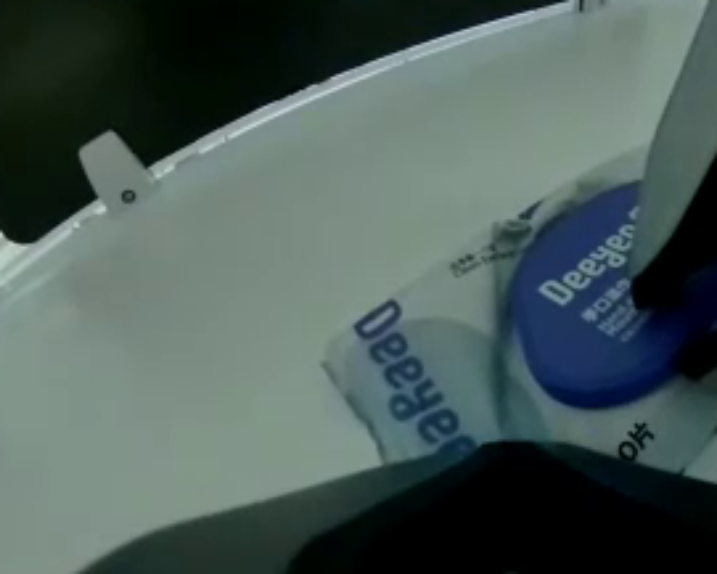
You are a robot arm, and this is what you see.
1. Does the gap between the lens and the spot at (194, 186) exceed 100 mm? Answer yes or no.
Yes.
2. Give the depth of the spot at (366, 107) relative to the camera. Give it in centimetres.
29.7 cm.
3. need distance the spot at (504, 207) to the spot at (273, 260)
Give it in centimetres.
11.6 cm.
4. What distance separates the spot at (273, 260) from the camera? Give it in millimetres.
208 mm.
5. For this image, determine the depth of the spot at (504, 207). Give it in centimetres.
18.0 cm.
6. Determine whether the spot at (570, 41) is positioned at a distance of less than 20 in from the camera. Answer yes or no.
Yes.
